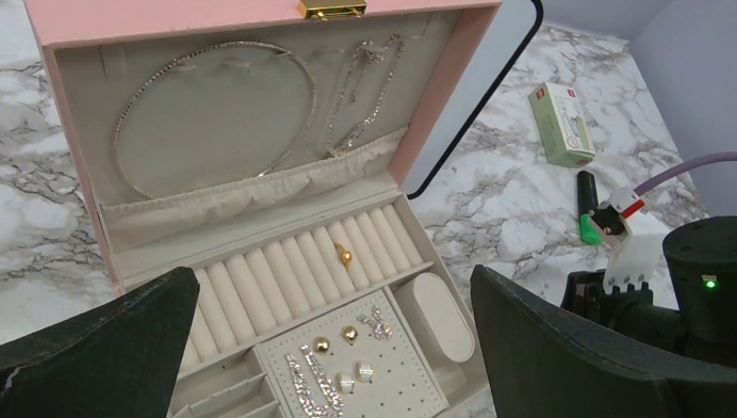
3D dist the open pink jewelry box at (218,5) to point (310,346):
215 millimeters.
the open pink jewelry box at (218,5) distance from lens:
184 millimeters.
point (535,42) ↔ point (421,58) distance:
512 millimeters.
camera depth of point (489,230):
519 millimeters.
